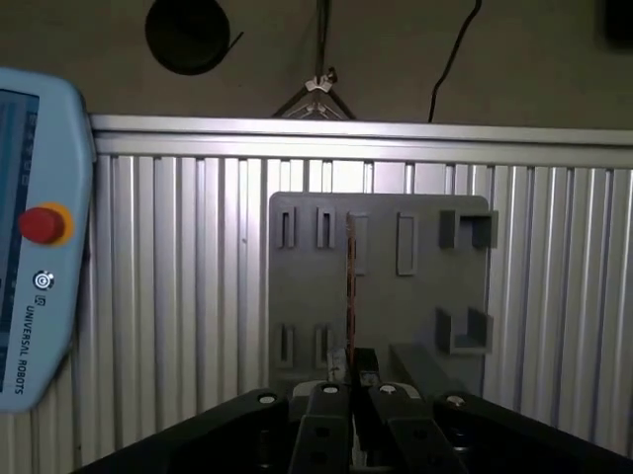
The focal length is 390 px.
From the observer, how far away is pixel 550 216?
38.0cm

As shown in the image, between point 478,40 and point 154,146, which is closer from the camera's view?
point 154,146

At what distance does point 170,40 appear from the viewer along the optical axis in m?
1.122

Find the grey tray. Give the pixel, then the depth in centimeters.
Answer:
(415, 297), 37.3 centimeters

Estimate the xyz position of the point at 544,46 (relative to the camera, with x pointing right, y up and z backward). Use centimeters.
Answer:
(70.2, 60.1, -119.4)

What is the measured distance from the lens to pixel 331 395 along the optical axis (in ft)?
0.386

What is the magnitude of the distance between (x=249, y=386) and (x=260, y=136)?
0.241 metres

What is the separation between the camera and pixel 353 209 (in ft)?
1.188

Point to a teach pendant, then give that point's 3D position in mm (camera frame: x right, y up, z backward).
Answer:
[30,327], at (-248, -75, -334)

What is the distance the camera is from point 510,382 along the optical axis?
15.32 inches

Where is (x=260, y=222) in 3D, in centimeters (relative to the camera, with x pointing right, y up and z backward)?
(-5.3, 1.8, -37.0)

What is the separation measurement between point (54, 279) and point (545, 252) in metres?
0.453

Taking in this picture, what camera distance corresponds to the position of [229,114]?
3.845ft

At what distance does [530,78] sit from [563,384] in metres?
1.114

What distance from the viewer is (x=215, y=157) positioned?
14.41 inches

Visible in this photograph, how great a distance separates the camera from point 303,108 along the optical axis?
2.949 ft

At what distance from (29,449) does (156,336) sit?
168 mm

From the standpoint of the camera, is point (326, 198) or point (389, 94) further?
point (389, 94)

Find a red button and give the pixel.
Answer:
(43, 223)
